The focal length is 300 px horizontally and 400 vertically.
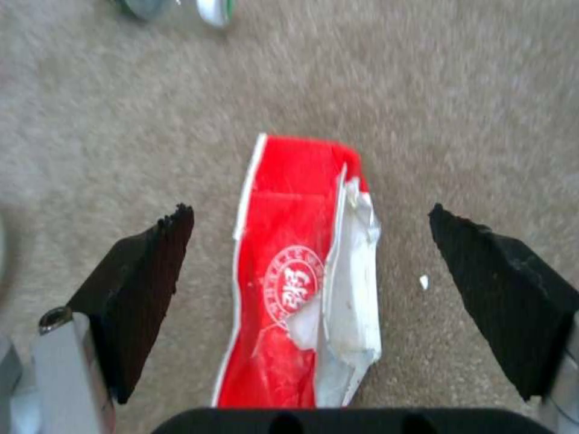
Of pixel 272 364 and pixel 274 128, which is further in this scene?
pixel 274 128

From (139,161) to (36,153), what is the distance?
0.370ft

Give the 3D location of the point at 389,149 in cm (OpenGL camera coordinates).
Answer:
(8.3, 4.4, -24.6)

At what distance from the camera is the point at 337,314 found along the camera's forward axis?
0.183 meters

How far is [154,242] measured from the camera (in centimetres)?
9.5

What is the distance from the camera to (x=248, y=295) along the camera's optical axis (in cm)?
20.9

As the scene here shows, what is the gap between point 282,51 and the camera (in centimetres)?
28.7

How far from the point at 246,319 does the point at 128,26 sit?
29.1cm

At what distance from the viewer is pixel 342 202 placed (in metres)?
0.209

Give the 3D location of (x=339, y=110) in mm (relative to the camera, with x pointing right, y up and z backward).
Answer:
(43, 72, -260)

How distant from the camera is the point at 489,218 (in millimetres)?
218

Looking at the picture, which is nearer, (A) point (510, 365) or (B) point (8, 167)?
(A) point (510, 365)

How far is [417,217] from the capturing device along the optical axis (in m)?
0.228

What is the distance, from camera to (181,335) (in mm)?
218

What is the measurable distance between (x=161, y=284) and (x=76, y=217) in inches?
8.55

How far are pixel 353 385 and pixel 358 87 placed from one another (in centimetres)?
18.9

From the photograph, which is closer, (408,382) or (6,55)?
(408,382)
